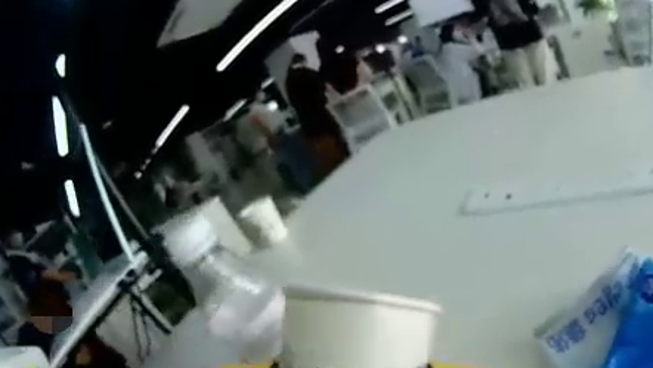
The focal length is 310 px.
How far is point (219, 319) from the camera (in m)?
0.174
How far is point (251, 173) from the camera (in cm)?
474.4
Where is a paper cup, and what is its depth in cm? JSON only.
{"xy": [262, 220], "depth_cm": 59.6}
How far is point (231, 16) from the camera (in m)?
3.014
